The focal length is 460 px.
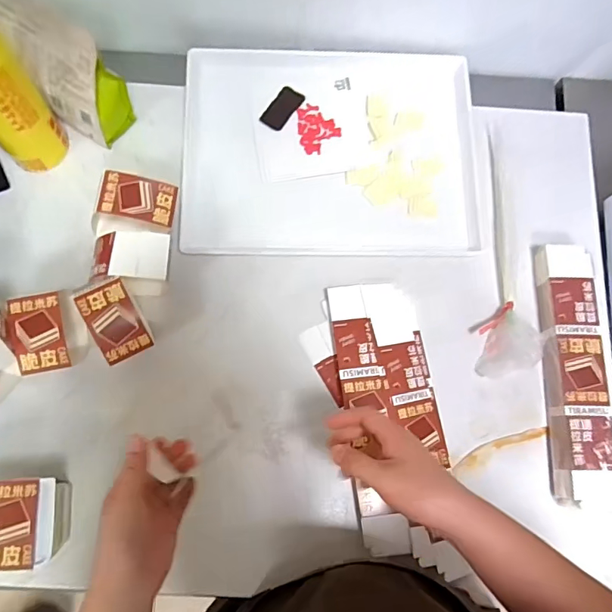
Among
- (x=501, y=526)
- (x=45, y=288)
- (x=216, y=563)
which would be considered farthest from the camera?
(x=45, y=288)

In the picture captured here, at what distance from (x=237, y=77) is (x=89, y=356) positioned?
0.47 m

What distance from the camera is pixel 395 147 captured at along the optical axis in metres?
0.71

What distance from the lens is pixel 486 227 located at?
2.263ft

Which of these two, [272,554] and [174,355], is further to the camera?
[174,355]

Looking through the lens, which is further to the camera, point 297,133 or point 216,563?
point 297,133

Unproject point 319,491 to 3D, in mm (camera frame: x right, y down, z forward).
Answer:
(17, 239, 571)

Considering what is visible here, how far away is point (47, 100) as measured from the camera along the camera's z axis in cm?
63.7

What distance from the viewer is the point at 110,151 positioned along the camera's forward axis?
68.4 cm

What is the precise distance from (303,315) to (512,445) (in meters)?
0.33

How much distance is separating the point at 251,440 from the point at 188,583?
18.5 centimetres

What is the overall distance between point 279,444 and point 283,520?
0.308 feet

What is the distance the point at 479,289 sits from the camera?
0.67m

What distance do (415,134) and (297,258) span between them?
26.3 cm

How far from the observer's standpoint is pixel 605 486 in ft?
1.89

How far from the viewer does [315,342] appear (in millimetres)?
633

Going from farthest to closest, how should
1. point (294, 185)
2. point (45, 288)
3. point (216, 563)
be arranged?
point (294, 185) → point (45, 288) → point (216, 563)

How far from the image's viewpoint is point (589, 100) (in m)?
0.84

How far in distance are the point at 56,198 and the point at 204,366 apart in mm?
331

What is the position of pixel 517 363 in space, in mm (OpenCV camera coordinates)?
(275, 77, 609)

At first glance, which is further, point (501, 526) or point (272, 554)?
point (272, 554)

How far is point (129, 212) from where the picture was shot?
581 millimetres

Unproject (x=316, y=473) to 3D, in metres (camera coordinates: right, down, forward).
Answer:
(0.013, 0.217, 0.577)
